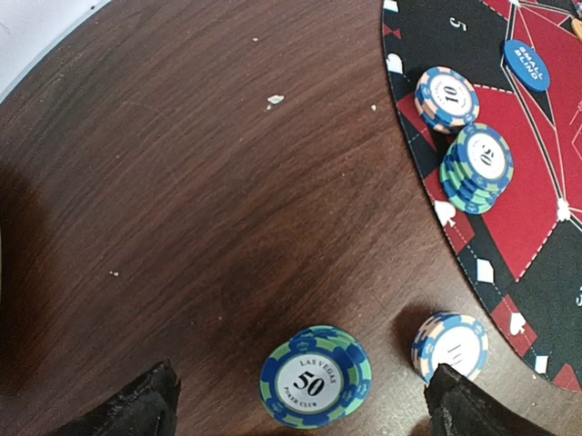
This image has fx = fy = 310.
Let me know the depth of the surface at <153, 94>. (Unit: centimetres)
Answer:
15.5 centimetres
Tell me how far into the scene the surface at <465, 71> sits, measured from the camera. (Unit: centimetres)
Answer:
16.7 centimetres
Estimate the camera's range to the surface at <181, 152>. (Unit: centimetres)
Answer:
15.1 centimetres
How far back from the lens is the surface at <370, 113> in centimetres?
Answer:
16.0 centimetres
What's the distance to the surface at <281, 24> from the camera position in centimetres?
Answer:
16.6 centimetres
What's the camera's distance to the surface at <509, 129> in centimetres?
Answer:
16.3 centimetres
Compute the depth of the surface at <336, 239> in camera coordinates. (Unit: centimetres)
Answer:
14.9 centimetres
